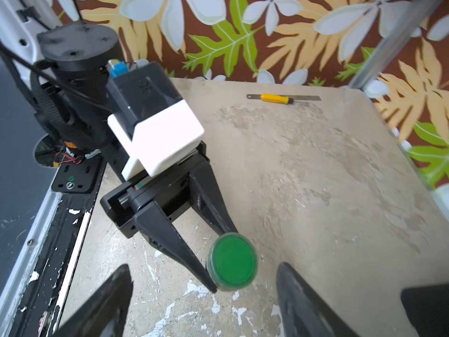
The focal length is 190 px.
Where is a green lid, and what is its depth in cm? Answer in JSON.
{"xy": [234, 255], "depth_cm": 13.1}
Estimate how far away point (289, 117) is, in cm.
51.9
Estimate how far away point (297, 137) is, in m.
0.483
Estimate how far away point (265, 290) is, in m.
0.306
